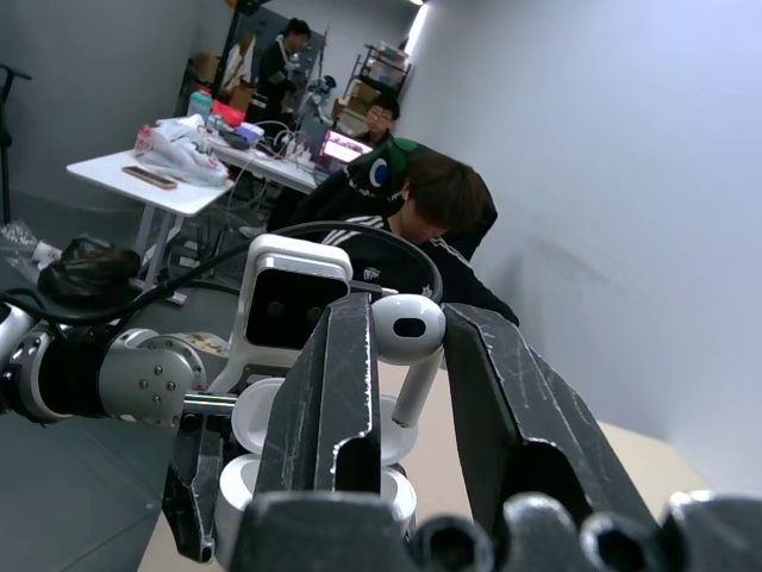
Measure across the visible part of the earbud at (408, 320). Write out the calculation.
Actual size ≈ 1.5 cm
Opposite edges: (408, 294), (408, 364)
Size in pixels = 364 − 294 = 70 px
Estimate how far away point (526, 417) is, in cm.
6.2
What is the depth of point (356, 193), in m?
1.345
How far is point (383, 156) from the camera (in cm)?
130.9
